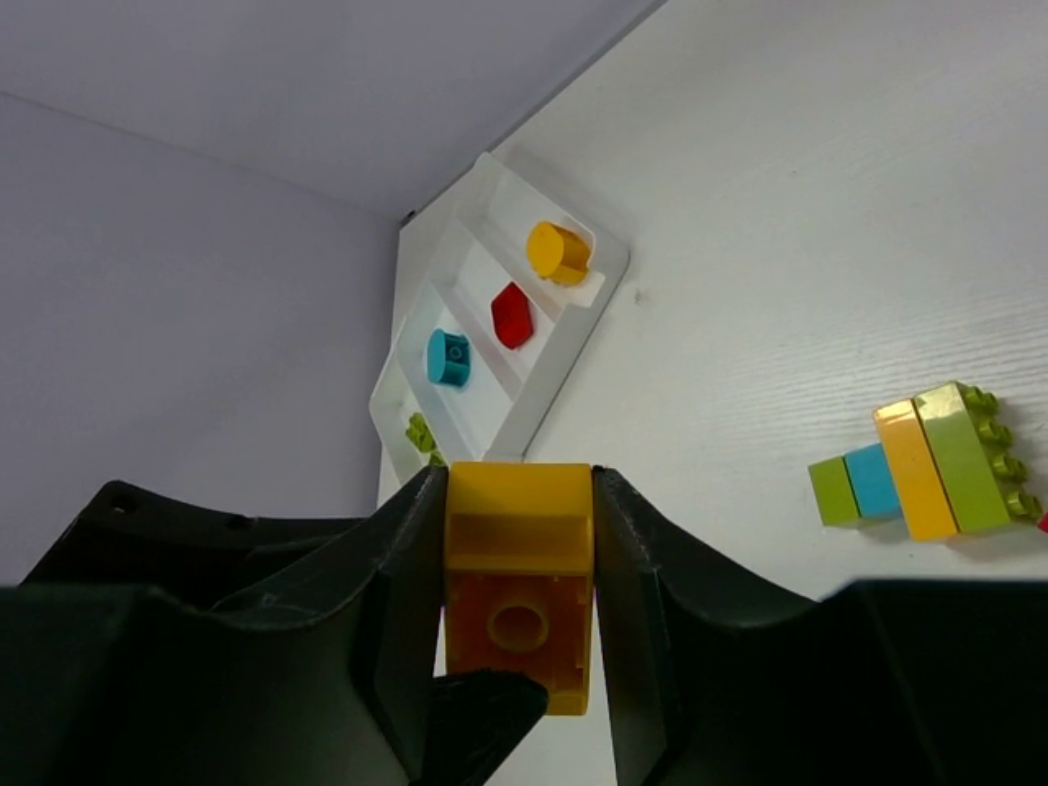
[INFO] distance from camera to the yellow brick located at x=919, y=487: 28.5 cm.
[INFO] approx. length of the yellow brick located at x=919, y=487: 6.1 cm.
